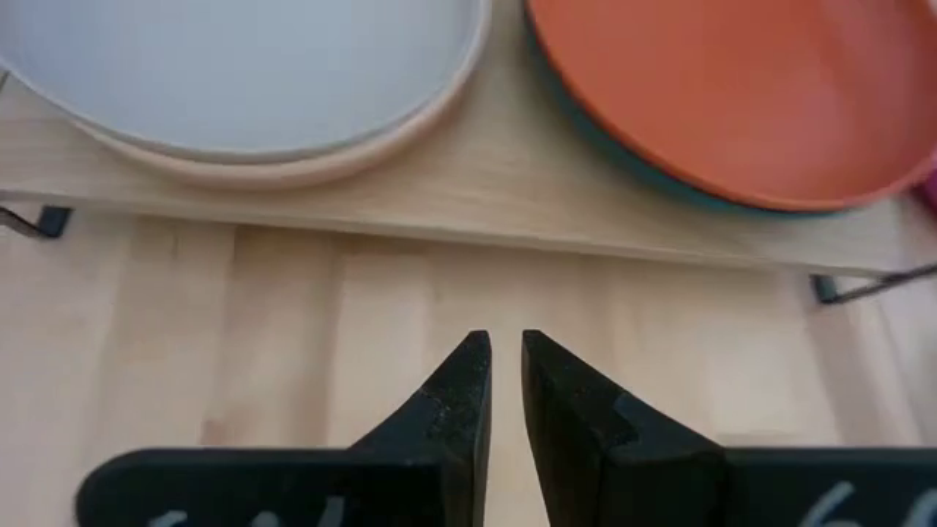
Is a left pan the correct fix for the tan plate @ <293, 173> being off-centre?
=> yes
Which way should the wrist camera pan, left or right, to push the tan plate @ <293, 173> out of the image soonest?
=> right
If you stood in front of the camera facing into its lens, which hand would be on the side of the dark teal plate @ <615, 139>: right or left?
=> left
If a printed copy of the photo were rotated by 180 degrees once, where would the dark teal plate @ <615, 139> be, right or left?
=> left
